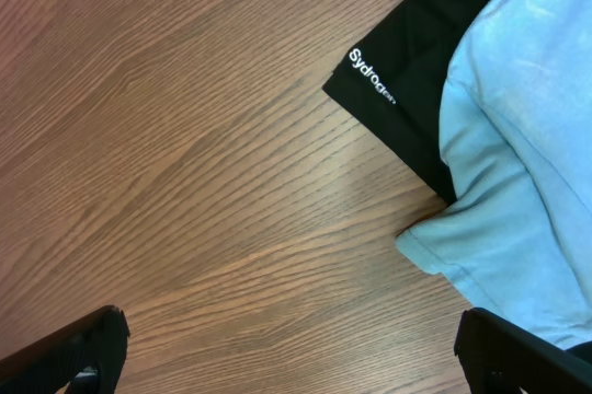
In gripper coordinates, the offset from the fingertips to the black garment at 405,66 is 8.2 centimetres right, 4.9 centimetres up and 20.7 centimetres forward.
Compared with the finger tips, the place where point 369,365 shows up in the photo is lower.
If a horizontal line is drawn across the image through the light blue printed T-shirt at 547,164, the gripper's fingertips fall below it.
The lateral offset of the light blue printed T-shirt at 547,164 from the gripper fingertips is 17.0 centimetres right.
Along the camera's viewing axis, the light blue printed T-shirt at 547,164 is 23.5 centimetres out.
